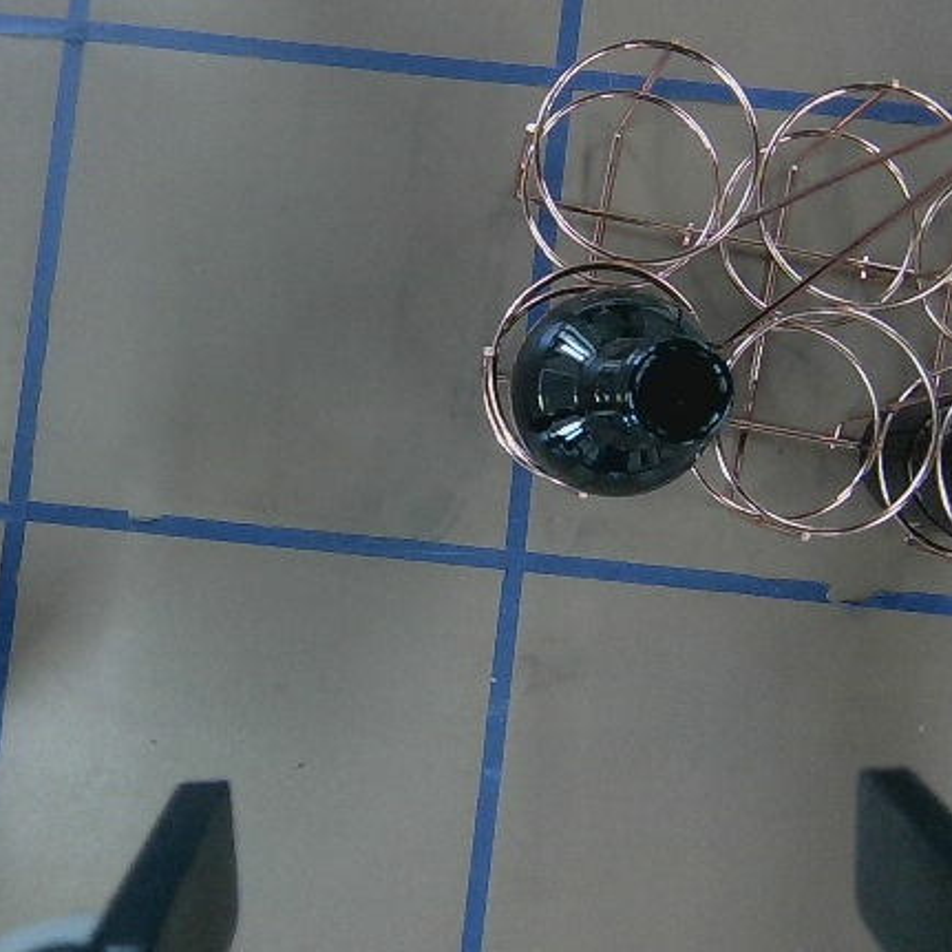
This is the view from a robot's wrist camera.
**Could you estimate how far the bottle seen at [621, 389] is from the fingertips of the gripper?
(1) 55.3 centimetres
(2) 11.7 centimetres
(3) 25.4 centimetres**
2

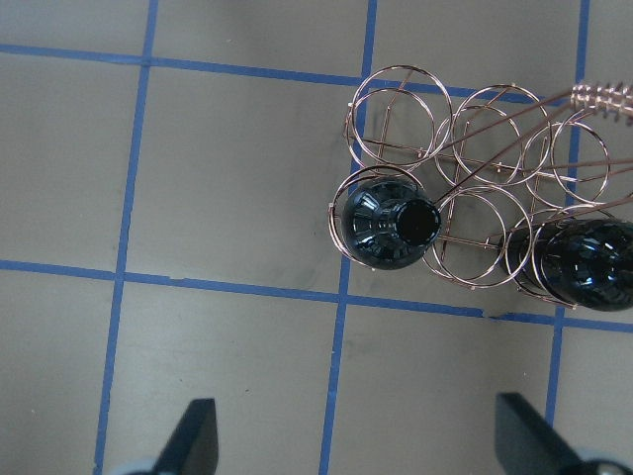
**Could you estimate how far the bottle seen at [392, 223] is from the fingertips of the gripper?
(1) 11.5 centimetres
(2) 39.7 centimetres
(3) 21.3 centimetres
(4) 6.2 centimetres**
1

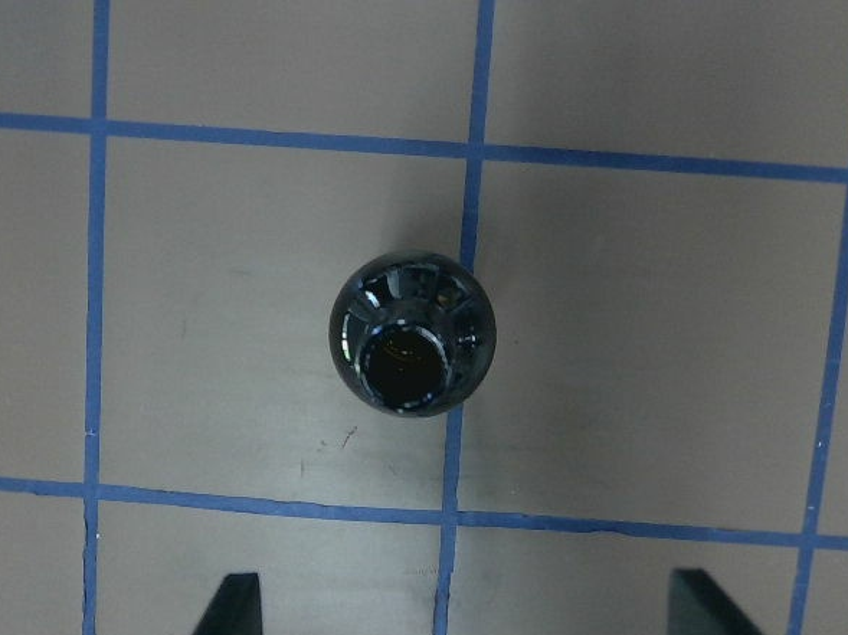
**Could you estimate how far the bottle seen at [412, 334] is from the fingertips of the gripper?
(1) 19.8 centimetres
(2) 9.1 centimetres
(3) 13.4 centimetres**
2

